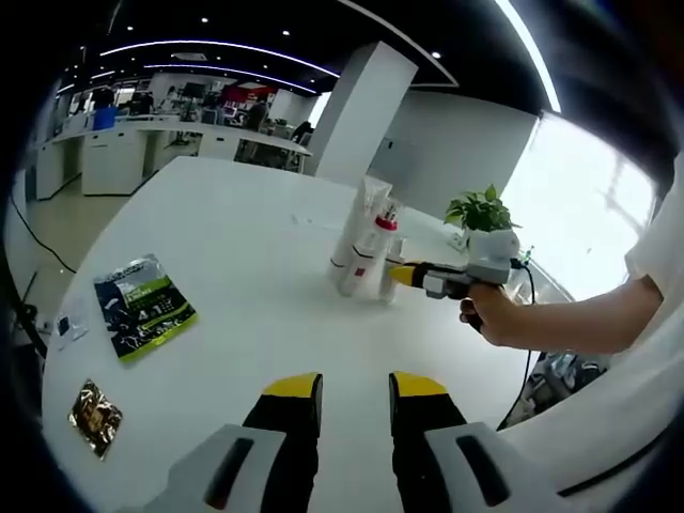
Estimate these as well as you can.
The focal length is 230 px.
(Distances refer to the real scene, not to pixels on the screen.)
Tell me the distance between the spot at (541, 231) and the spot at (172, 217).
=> Just about 271.0 cm.
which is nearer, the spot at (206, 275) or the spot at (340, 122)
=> The spot at (206, 275) sits closer.
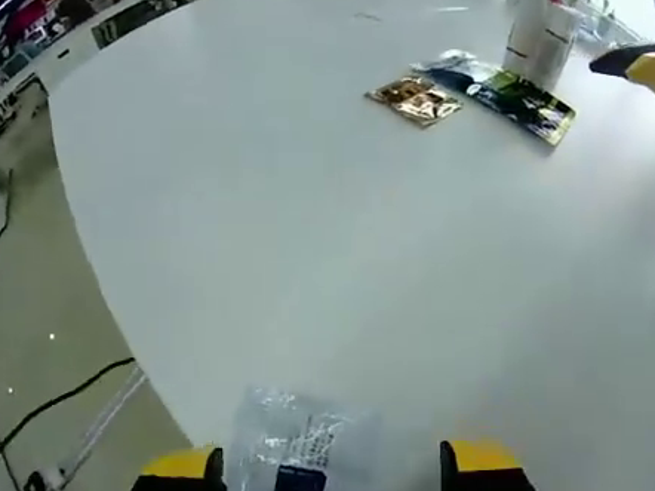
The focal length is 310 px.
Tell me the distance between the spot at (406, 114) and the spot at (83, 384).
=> Just about 127.2 cm.
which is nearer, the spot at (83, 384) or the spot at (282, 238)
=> The spot at (282, 238) sits closer.
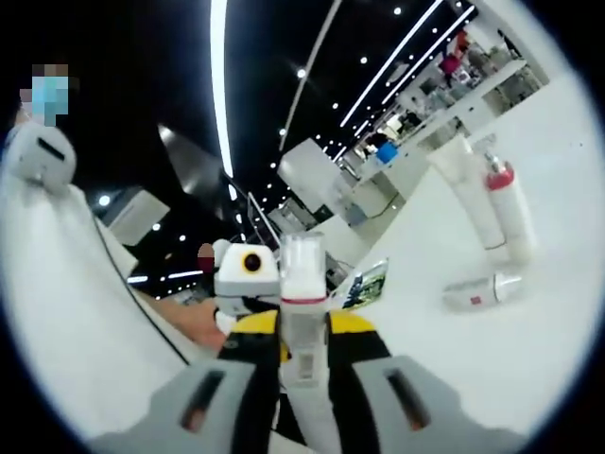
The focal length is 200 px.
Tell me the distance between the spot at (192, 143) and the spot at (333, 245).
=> Just about 176.2 cm.
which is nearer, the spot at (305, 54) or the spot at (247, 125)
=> The spot at (305, 54) sits closer.
